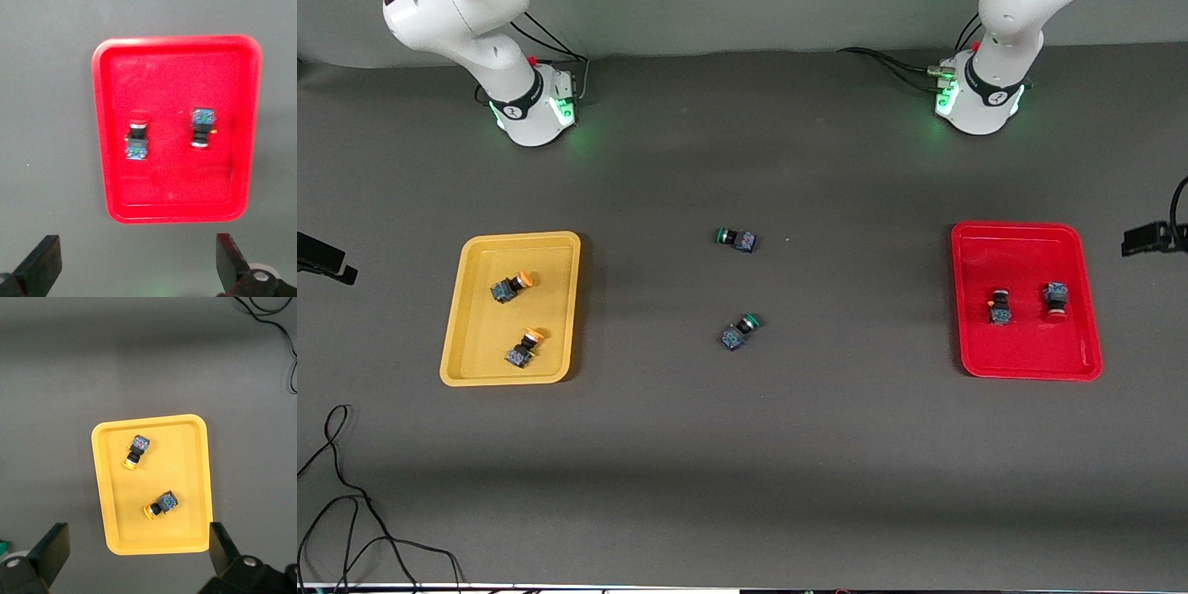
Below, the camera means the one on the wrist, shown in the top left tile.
What advance is still needed to bring the fingertips level with the red tray at (106, 190)?
[A] 73.4 cm [B] 33.0 cm [C] 49.2 cm
[B] 33.0 cm
Is the red tray at (106, 190) right of the gripper or left of it?
[A] right [B] left
[B] left
